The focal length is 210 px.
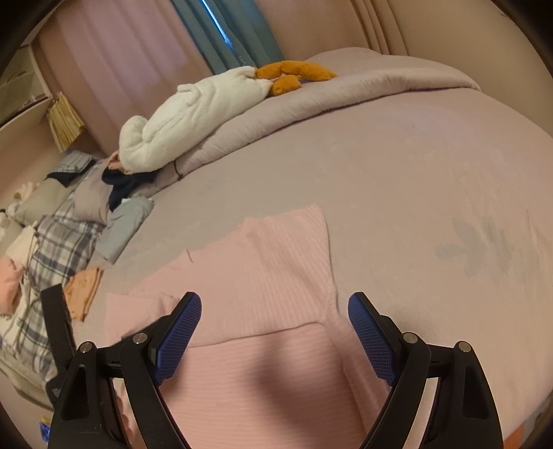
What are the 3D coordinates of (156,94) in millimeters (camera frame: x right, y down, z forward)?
(-775, -933, 991)

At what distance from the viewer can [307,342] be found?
184 mm

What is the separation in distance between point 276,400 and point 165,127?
64.5cm

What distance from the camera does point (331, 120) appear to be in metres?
0.46

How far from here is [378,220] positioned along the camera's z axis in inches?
9.29

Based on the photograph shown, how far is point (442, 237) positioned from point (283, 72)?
0.73 metres

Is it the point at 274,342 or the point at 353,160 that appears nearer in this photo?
the point at 274,342

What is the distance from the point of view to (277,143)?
0.49m

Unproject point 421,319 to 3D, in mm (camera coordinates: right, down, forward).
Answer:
(131, 74, 149)

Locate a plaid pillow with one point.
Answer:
(58, 249)

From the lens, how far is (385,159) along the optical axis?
0.989ft

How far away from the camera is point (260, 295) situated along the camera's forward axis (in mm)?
236

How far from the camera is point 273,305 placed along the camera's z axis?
22.2 cm

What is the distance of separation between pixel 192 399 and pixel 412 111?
67.3 centimetres

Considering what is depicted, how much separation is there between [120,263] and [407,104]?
87.4 centimetres

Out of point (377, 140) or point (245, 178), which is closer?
point (377, 140)

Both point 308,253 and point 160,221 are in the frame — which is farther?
point 160,221

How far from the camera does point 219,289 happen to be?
0.27 metres
